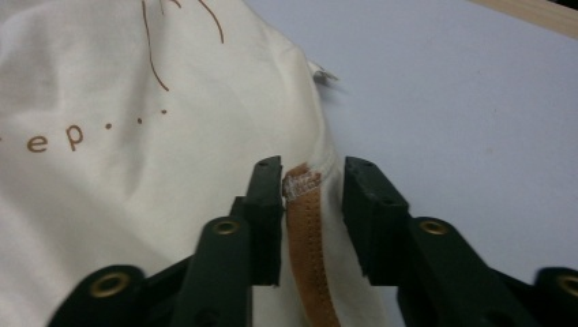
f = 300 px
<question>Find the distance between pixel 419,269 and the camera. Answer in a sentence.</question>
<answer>The distance from the camera to pixel 419,269 is 6 centimetres.</answer>
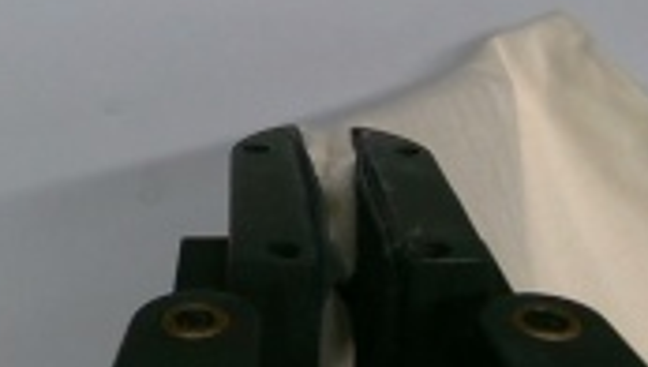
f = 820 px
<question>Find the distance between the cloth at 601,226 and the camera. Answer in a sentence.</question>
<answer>The distance from the camera to the cloth at 601,226 is 17 centimetres.</answer>
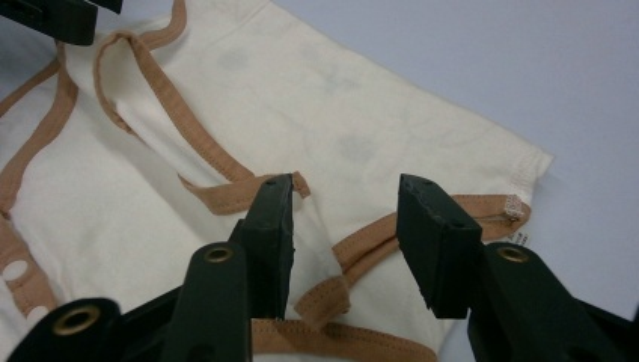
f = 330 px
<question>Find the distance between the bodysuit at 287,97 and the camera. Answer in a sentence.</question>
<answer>The distance from the camera to the bodysuit at 287,97 is 21 centimetres.</answer>
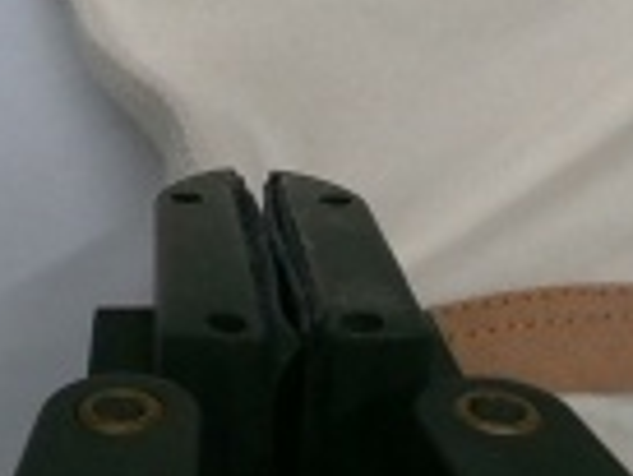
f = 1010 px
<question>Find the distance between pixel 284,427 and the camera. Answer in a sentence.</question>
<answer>The distance from the camera to pixel 284,427 is 9 centimetres.</answer>
